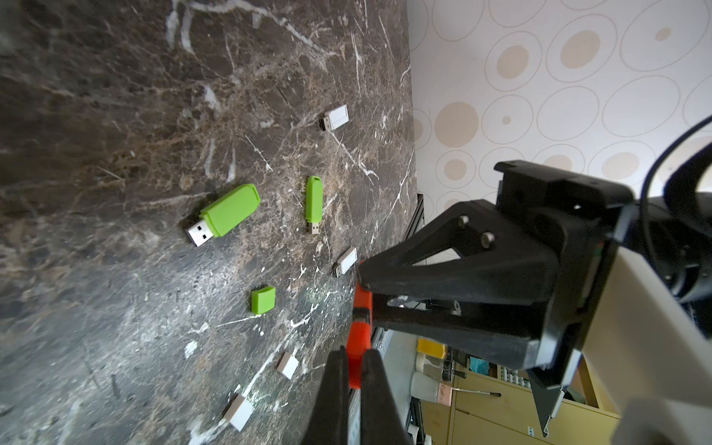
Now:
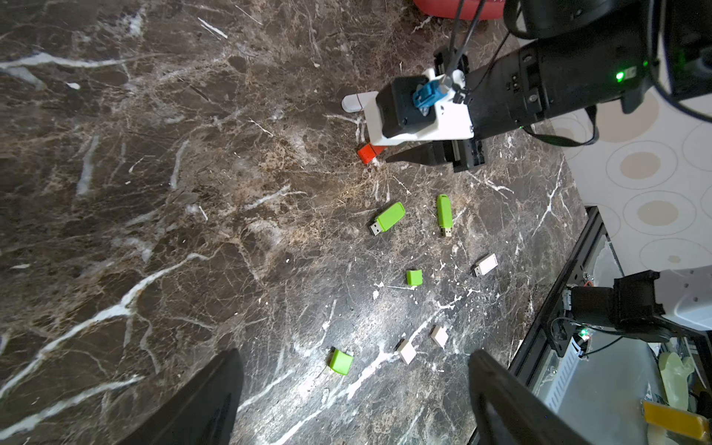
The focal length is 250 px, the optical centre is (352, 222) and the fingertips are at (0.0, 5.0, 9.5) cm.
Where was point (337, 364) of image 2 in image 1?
out of view
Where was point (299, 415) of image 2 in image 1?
out of view
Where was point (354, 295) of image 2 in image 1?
[139, 371]
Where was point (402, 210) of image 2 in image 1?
[255, 197]
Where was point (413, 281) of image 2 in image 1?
[260, 306]
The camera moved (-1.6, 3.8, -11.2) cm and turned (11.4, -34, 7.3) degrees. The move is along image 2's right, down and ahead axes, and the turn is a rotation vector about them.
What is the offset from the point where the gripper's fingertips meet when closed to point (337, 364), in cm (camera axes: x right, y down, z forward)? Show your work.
Same point in image 1: out of view, so can't triangulate
Estimated depth ~ 23.6 cm
Right of the camera ~ -1.5 cm
Down from the camera ~ 12.5 cm
Offset = (right, down, depth) - fingertips = (-1.5, 12.5, 23.6) - (0.0, 5.0, 9.5) = (-1.5, 7.5, 14.1) cm
Would the fingertips close on that exact spot? no
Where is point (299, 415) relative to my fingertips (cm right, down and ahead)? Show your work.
Same point in image 1: out of view, so can't triangulate
Estimated depth ~ 22.0 cm
Right of the camera ~ -4.7 cm
Down from the camera ~ 15.9 cm
Offset = (right, down, depth) - fingertips = (-4.7, 15.9, 22.0) - (0.0, 5.0, 9.5) = (-4.7, 10.9, 12.5) cm
Would the fingertips close on that exact spot? no
